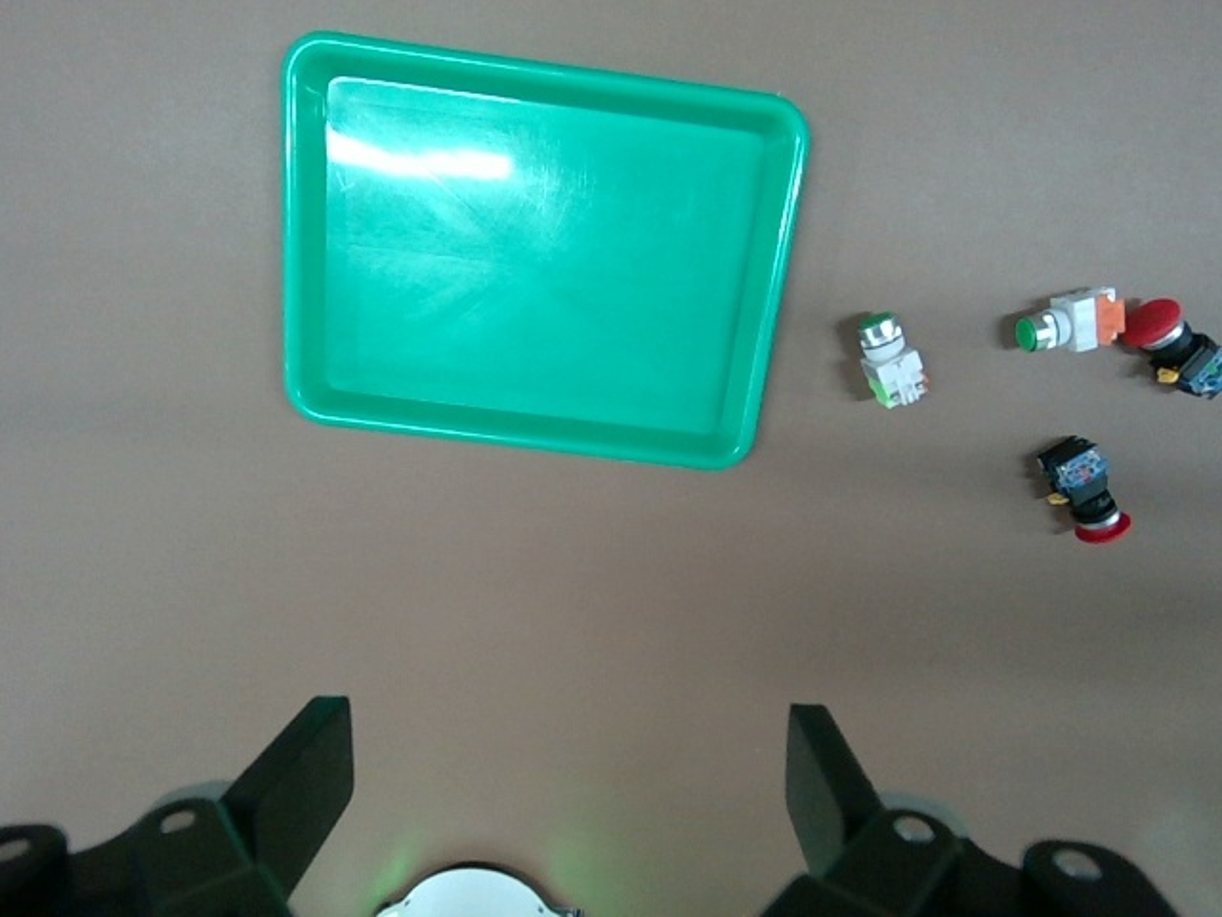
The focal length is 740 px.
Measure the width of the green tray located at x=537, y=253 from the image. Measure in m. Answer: 0.334 metres
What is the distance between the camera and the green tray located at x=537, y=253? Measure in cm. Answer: 51.7 centimetres
